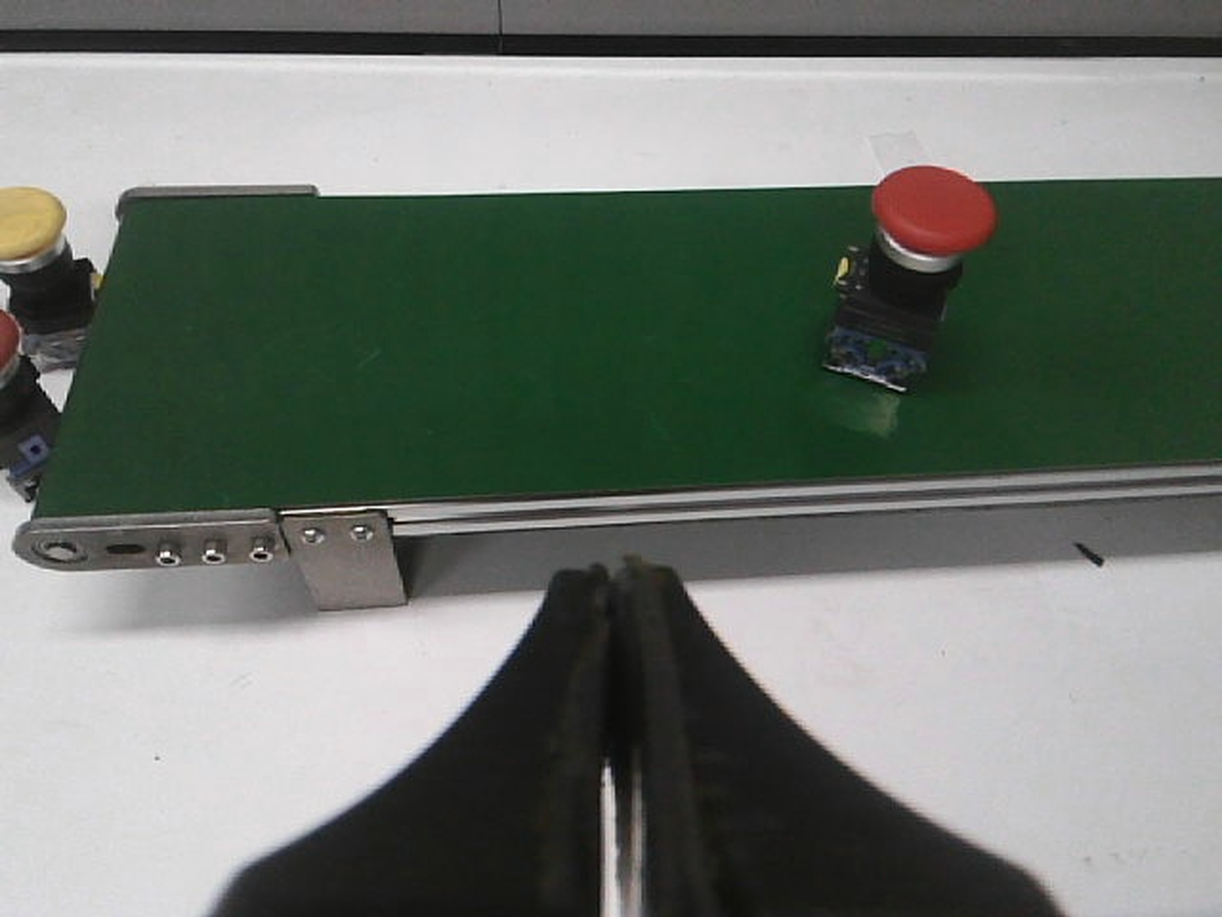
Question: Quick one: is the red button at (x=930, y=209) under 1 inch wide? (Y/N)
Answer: N.

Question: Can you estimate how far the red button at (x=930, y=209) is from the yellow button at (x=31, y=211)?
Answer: I get 13 inches.

